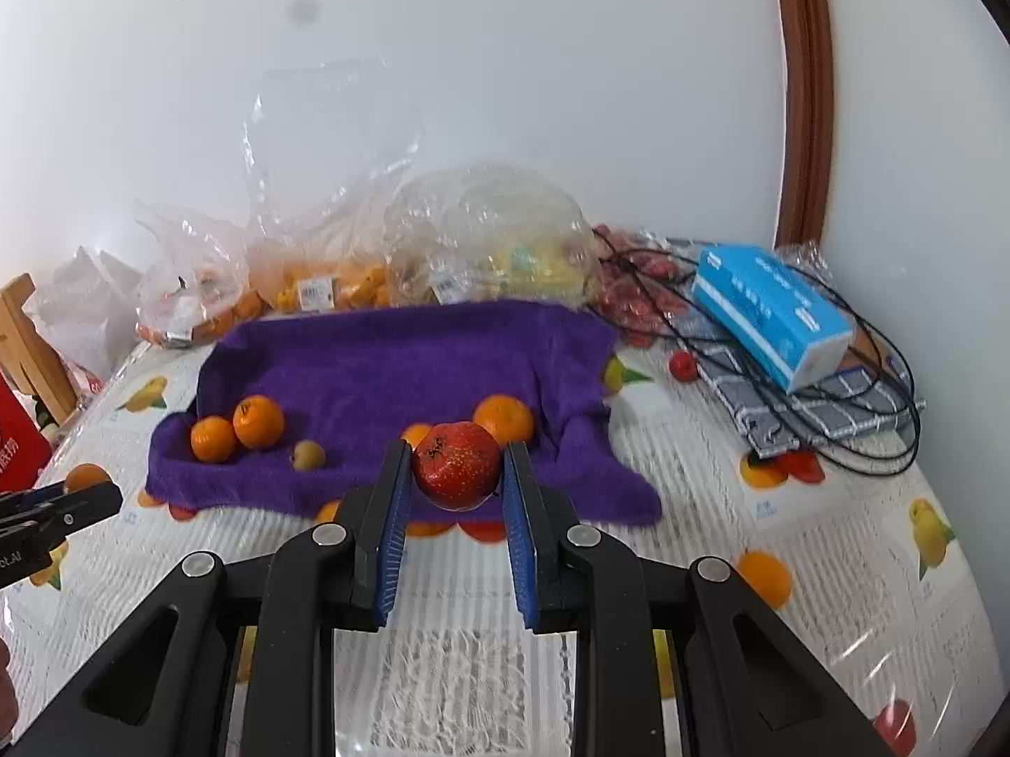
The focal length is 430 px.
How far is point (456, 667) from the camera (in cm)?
18.3
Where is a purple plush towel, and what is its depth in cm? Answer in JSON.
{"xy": [352, 380], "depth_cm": 39.0}
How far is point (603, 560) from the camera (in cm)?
6.9
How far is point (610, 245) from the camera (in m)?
0.470
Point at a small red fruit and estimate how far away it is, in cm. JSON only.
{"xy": [457, 456], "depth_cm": 10.7}
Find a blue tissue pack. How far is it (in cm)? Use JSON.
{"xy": [793, 330], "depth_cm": 26.8}
